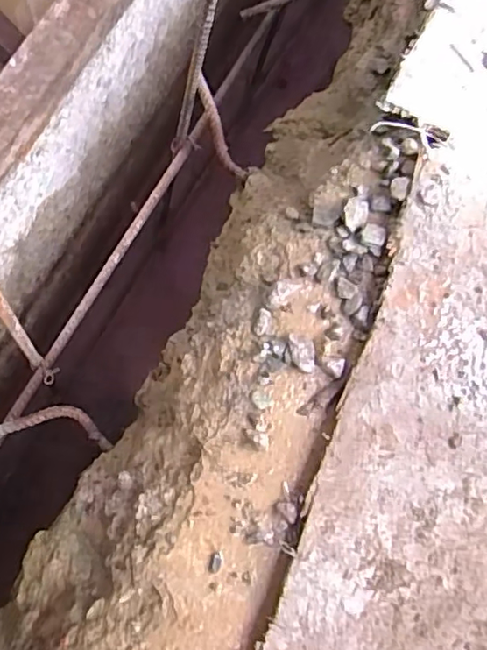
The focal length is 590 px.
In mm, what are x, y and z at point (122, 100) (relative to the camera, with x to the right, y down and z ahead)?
(-147, -270, 700)

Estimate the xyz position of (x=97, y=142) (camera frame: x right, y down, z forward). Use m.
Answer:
(-0.175, -0.219, 0.694)

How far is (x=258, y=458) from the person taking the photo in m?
0.412

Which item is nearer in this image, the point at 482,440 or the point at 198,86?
the point at 482,440

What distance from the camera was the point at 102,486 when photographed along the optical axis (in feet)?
1.503

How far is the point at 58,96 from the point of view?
1.751ft

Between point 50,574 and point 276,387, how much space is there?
0.734 ft

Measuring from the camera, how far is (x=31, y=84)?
0.504m

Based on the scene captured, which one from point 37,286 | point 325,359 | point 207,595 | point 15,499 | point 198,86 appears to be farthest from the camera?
point 15,499

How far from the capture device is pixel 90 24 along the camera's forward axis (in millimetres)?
527

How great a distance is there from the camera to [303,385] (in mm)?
429

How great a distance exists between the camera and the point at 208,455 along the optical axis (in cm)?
41.1

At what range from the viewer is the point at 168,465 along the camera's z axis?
0.426 m

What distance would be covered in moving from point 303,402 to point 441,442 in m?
0.095

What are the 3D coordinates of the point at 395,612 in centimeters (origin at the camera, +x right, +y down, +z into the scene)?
(9.6, 18.4, 38.6)

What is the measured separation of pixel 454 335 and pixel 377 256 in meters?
0.079

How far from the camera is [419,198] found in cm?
45.3

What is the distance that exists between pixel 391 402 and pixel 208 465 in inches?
5.28

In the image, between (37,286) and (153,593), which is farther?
(37,286)

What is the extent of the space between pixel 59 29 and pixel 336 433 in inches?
16.60

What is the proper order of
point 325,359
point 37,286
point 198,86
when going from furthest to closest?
point 37,286
point 198,86
point 325,359

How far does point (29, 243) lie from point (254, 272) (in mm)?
326
